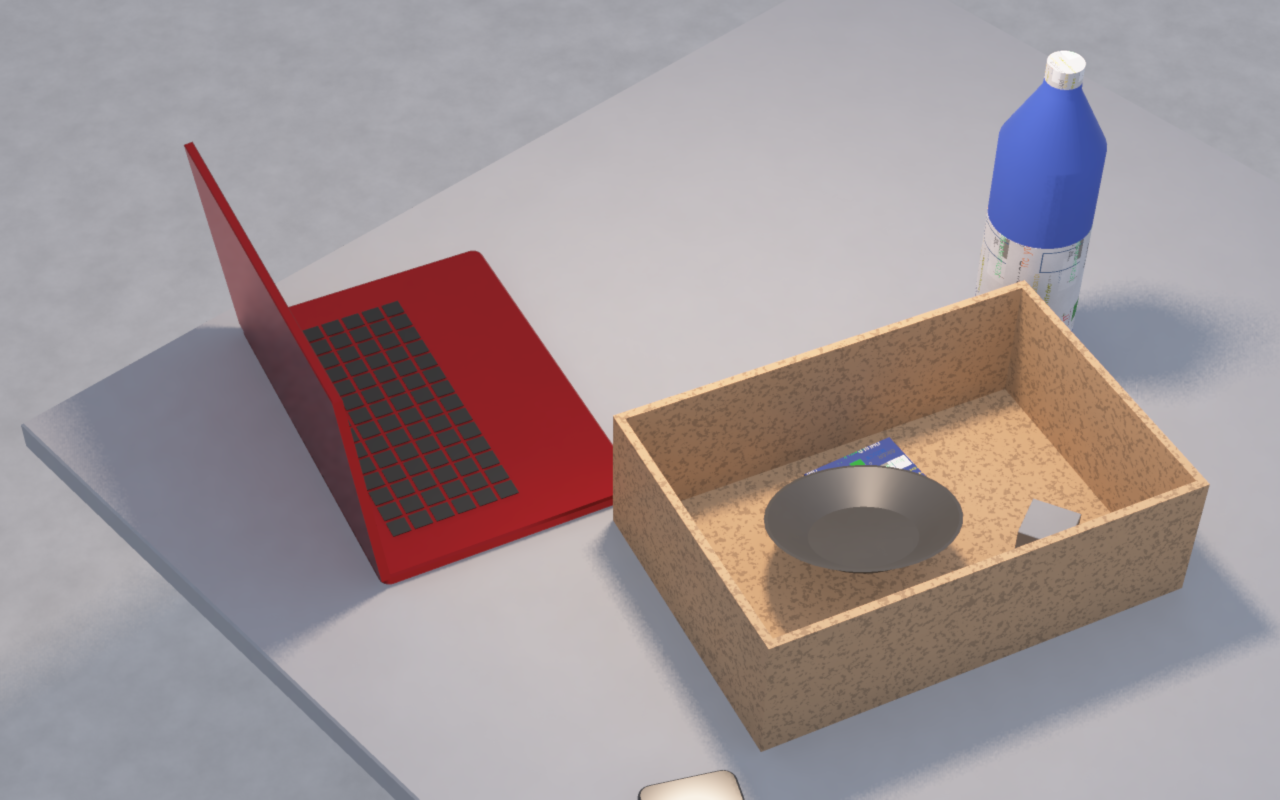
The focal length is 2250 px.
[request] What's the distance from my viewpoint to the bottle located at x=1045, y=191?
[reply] 1.81 m
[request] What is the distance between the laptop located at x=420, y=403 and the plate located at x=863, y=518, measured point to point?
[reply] 0.40 m
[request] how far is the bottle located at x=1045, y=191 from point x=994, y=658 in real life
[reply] 0.38 m
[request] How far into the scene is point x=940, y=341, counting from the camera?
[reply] 1.87 m
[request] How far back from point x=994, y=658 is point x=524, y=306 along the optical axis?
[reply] 0.29 m
